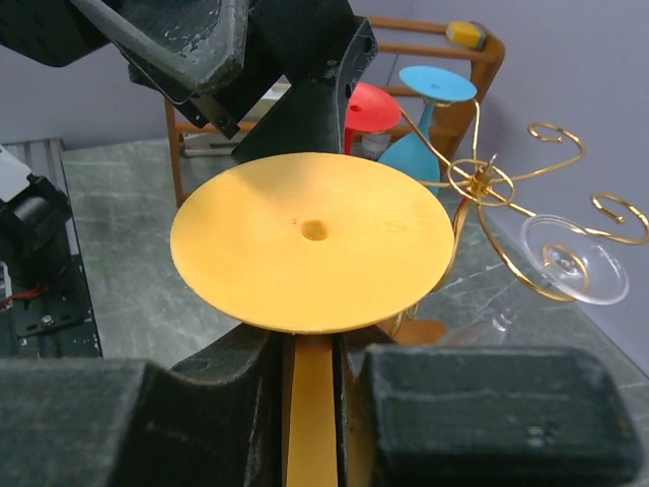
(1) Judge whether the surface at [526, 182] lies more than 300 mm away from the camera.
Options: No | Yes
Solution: Yes
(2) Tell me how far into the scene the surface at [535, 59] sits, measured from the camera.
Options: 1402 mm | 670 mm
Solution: 670 mm
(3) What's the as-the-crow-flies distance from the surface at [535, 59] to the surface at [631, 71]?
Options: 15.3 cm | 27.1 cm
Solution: 15.3 cm
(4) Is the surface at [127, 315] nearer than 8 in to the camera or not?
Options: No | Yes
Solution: No
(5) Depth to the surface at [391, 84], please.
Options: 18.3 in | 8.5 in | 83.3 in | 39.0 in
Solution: 39.0 in
